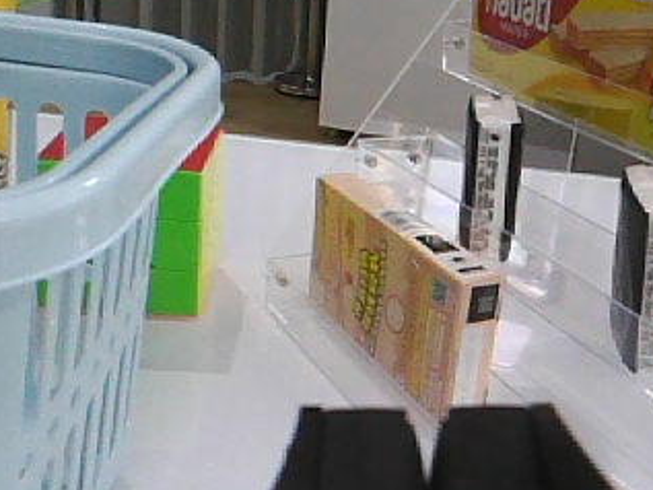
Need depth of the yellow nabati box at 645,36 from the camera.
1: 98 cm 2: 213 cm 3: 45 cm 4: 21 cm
3: 45 cm
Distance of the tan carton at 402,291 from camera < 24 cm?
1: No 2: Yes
1: No
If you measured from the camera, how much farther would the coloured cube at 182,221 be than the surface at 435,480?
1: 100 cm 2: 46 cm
2: 46 cm
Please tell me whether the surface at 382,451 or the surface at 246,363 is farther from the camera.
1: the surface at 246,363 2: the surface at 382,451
1: the surface at 246,363
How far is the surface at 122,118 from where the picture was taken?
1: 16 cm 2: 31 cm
2: 31 cm
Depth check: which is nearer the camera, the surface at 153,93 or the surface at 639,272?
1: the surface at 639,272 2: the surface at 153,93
2: the surface at 153,93
